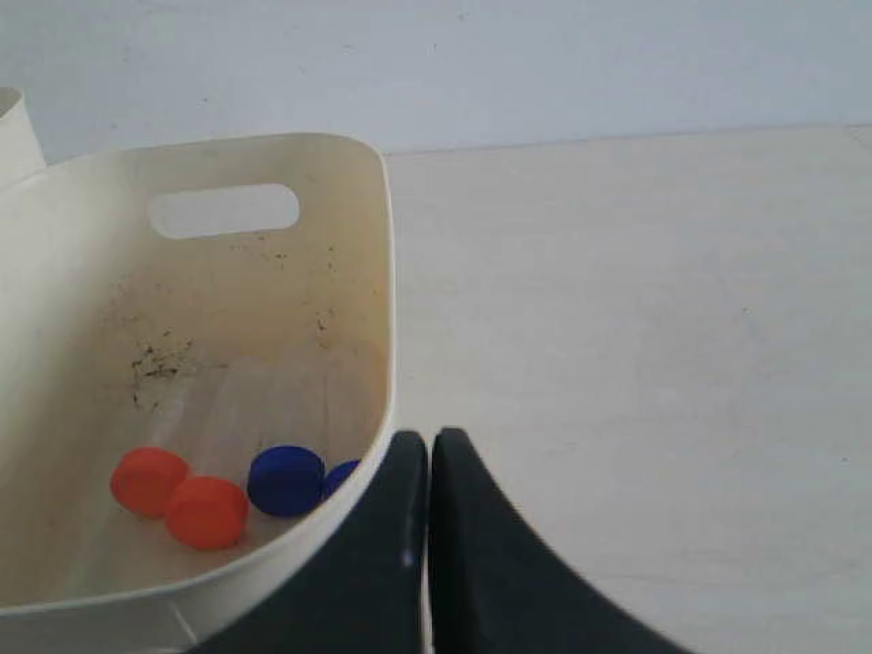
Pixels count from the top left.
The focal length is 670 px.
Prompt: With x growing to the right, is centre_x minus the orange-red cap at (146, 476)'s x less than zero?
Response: no

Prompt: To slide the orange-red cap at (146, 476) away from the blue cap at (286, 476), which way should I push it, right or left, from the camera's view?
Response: left

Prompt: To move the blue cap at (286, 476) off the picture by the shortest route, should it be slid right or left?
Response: left

